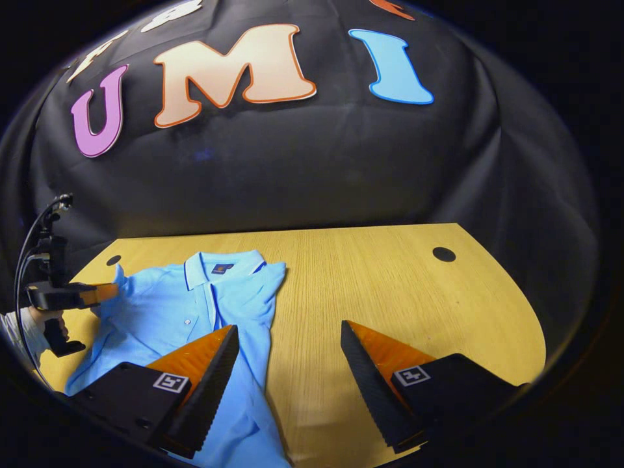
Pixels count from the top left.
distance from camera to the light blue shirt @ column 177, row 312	0.256 meters
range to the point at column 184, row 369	0.067 meters
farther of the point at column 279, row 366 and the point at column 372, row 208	the point at column 372, row 208
